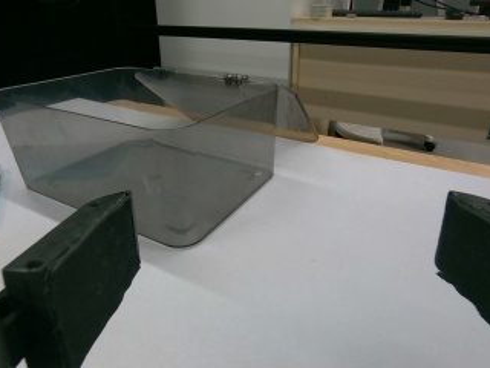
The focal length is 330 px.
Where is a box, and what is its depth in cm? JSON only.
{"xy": [158, 134], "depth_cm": 21.4}
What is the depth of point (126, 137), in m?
0.227
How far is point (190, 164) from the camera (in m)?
0.231
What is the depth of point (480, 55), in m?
1.116
